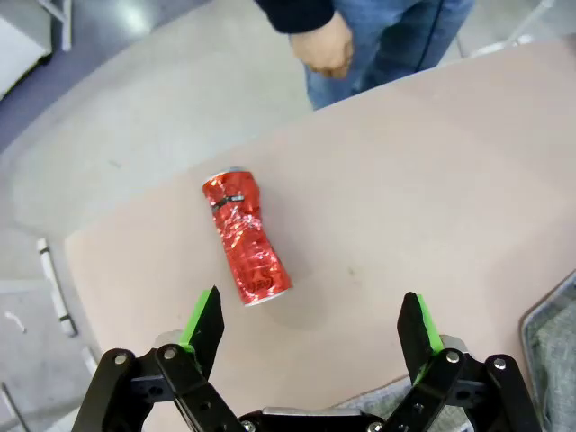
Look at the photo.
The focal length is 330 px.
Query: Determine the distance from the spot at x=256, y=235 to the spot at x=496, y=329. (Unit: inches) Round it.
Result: Around 11 inches, point to point.
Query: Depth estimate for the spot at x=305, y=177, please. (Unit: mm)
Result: Close to 304 millimetres.
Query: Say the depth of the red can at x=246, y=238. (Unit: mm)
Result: Estimated at 276 millimetres.
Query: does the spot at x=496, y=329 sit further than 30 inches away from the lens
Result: no
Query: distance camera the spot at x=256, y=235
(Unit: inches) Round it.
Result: 11 inches from the camera.
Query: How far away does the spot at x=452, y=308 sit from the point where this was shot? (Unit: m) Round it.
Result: Roughly 0.29 metres from the viewpoint.
